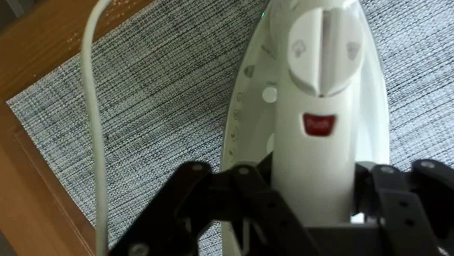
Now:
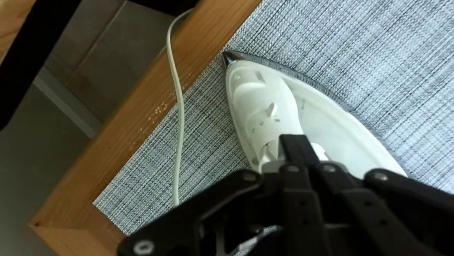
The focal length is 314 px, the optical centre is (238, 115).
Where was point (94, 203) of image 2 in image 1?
[8, 102]
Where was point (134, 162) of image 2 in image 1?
[73, 66]
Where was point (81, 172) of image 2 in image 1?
[1, 59]
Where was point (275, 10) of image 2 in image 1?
out of view
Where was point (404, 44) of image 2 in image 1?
[434, 17]
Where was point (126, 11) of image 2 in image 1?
out of view
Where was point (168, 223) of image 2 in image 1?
on the gripper
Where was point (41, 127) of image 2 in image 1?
out of view
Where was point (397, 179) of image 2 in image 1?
on the gripper
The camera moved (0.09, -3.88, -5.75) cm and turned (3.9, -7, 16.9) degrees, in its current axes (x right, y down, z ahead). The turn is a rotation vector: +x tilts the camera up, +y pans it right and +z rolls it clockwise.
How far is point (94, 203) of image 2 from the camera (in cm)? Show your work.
Match in image 1: (8, 102)
Lens distortion: small
With the camera's turn undone = (8, 102) rotated by (-3.9, 7, -16.9) degrees = (69, 181)
Shift in x = 69 − 94 = -25 px
Pixels from centre = 69 − 238 = -169 px
Depth = (focal length × move right − pixels from centre × move ahead) / shift = (314 × 0.09 − (-169) × (-5.75)) / (-25) = (28.26 − 971.75) / (-25) = -943.49 / (-25) = 37.7 cm
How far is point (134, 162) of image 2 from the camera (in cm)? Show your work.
Match in image 1: (73, 66)
Lens distortion: small
With the camera's turn undone = (73, 66) rotated by (-3.9, 7, -16.9) degrees = (116, 131)
Shift in y = 131 − 162 = -31 px
Pixels from centre = 131 − 115 = 16 px
Depth = (focal length × move down − pixels from centre × move ahead) / shift = (314 × (-3.88) − 16 × (-5.75)) / (-31) = (-1218.32 − (-92)) / (-31) = -1126.32 / (-31) = 36.3 cm
